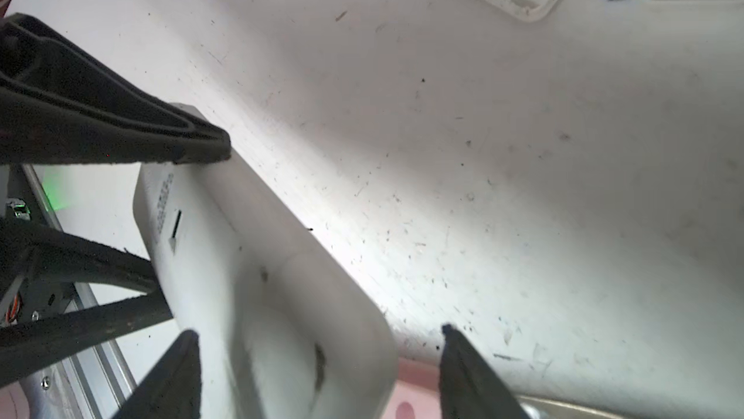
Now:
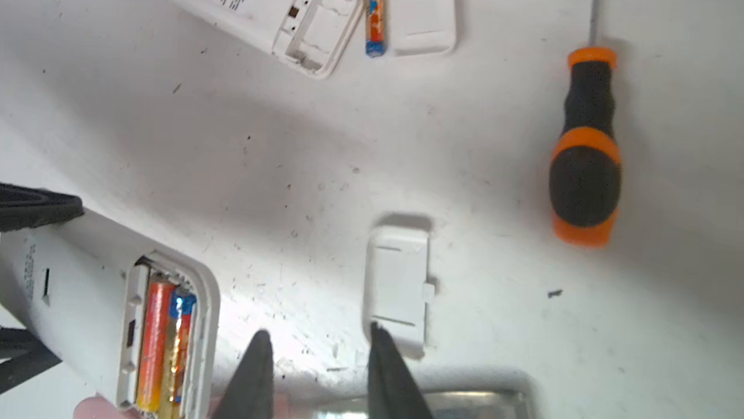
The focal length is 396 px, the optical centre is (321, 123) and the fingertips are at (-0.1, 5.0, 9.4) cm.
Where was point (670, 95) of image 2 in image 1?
out of view
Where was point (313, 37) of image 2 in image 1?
out of view
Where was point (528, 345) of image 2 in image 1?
out of view
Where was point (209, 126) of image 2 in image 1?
[376, 61]
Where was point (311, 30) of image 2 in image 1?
out of view
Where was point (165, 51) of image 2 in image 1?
out of view
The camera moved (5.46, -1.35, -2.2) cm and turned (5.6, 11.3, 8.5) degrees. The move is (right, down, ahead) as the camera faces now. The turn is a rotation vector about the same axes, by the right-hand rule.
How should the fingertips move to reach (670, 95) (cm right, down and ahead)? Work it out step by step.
Match in image 1: out of view, so can't triangulate
Estimated depth ~ 17.5 cm
Right of the camera ~ 15.5 cm
Down from the camera ~ -1.1 cm
From the fingertips = (right, down, depth) - fingertips = (15.5, -1.1, 17.5) - (-0.1, 5.0, 9.4) = (15.6, -6.1, 8.1) cm
Between the fingers? no
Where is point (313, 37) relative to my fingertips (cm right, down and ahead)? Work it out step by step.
Match in image 1: out of view, so can't triangulate
Estimated depth ~ 23.0 cm
Right of the camera ~ -0.4 cm
Down from the camera ~ -4.7 cm
From the fingertips = (right, down, depth) - fingertips = (-0.4, -4.7, 23.0) - (-0.1, 5.0, 9.4) = (-0.3, -9.7, 13.6) cm
Between the fingers? no
